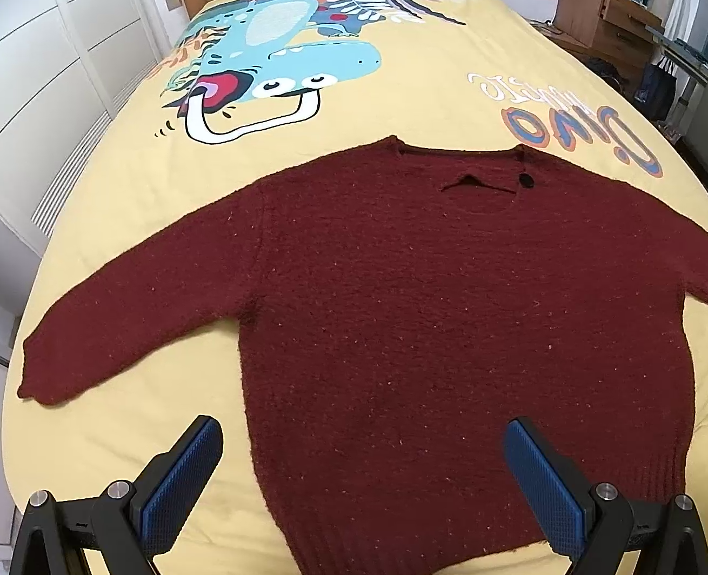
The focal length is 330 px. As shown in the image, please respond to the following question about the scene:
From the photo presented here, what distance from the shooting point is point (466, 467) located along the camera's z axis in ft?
0.731

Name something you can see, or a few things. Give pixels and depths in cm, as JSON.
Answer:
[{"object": "yellow bedspread", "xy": [132, 216], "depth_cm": 40.3}, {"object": "small dark red knitted sweater", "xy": [440, 308], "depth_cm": 28.4}]

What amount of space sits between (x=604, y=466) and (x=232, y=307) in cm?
37.2

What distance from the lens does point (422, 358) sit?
0.264 m

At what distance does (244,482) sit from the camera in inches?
9.02

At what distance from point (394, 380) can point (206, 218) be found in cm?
27.7

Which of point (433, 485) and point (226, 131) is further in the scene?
point (226, 131)

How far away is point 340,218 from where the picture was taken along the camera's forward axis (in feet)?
1.108

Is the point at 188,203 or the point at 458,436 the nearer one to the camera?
the point at 458,436

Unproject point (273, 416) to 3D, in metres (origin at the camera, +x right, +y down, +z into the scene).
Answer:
(-0.066, 0.104, 0.251)

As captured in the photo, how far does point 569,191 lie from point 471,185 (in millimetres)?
134

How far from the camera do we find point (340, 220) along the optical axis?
0.336 metres

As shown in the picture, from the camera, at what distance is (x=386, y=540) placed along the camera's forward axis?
7.91 inches

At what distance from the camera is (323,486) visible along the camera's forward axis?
22.5cm

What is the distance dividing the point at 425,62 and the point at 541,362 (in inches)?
24.25

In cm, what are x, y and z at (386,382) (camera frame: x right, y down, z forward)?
(2.6, 7.6, 25.8)

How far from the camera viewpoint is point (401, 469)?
227 millimetres

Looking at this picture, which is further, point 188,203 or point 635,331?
point 188,203
